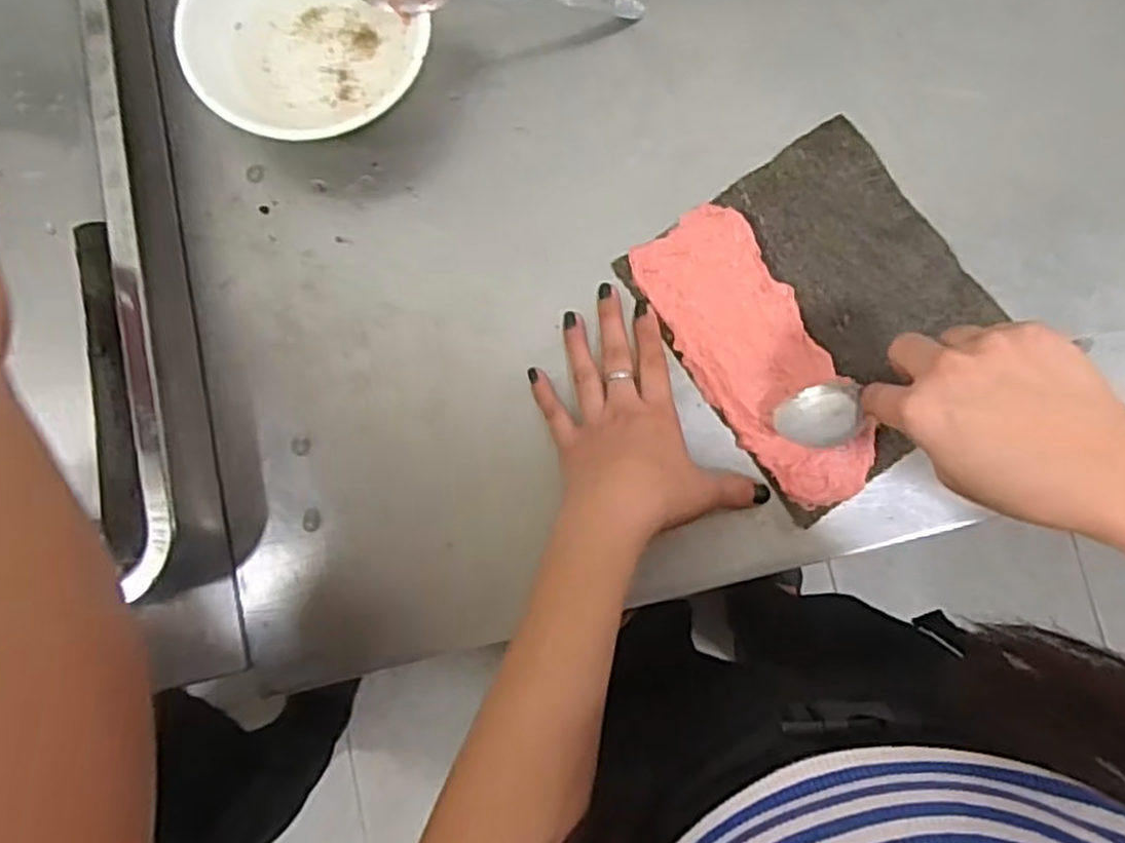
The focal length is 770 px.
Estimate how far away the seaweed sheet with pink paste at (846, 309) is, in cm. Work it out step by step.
Edges: (844, 117), (801, 526)
True size ≈ 25.3 cm
Apparent size = √((844 - 801)² + (526 - 117)²) = 411 px
Distance from the camera = focal length · true size / apparent size = 770 · 25.3 / 411 = 47.4 cm
